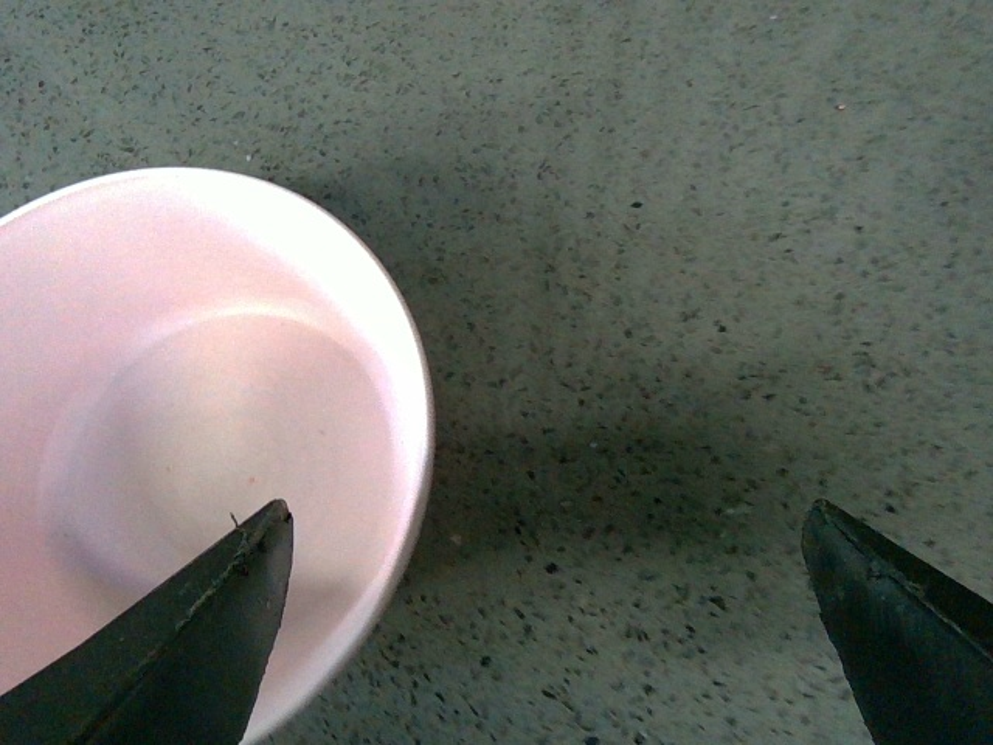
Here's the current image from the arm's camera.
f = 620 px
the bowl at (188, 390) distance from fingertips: 11.1 cm.
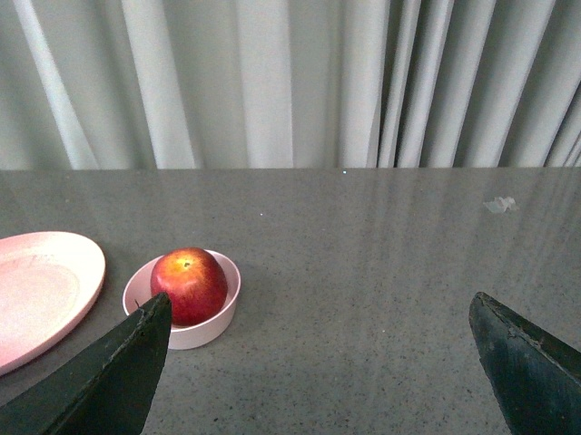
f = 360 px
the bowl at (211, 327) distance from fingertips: 28.6 cm.
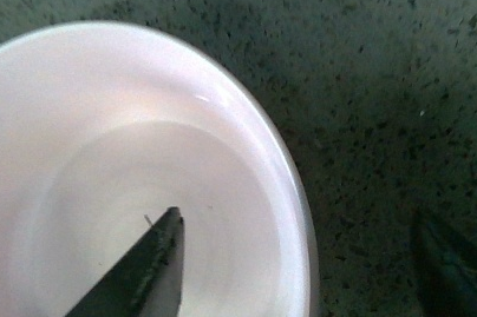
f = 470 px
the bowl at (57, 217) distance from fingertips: 8.9 cm.
